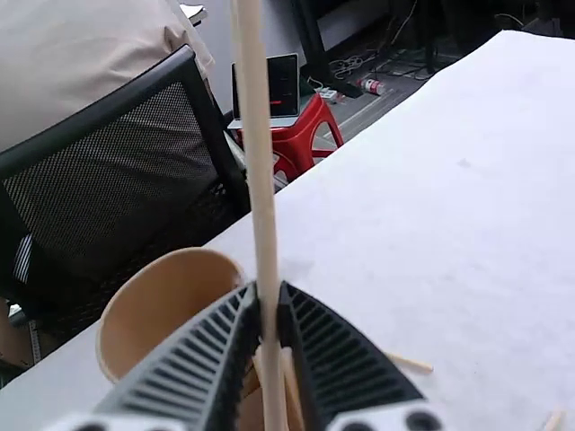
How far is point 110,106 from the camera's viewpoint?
0.574m

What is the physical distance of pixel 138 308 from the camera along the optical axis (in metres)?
0.212

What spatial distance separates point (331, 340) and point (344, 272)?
26.1cm

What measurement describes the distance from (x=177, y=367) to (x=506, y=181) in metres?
0.374

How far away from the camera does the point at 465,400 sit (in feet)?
0.899

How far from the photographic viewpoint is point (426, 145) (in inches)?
17.22

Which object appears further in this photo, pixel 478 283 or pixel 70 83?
pixel 70 83

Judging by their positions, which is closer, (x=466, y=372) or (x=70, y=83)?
(x=466, y=372)

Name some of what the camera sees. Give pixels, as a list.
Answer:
- wooden chopstick [255, 135]
- cup [153, 309]

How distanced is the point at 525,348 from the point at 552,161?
190 millimetres

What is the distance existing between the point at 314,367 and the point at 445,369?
23.2 cm

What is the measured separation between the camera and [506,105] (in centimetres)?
44.4

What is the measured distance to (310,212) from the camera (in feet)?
1.380

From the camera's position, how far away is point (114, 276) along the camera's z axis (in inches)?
28.22

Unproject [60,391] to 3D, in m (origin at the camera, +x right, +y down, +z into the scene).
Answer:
(-0.209, 0.172, 0.391)

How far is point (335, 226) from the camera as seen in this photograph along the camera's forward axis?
40.0 cm

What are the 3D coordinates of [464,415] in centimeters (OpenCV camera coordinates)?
(12.2, 13.4, 26.9)
